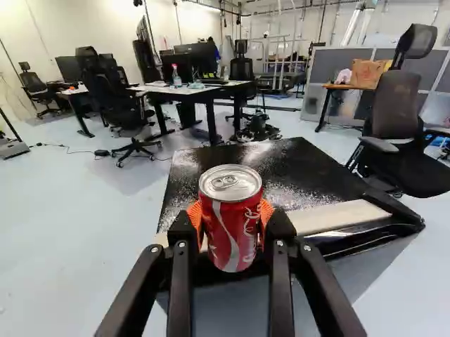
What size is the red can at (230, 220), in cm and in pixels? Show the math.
Physical size ≈ 11.4 cm
Opposite edges: (230, 164), (230, 272)
Apparent size = 272 - 164 = 108 px
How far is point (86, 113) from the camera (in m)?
4.30
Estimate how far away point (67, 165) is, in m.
2.15
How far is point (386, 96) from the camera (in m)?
1.07
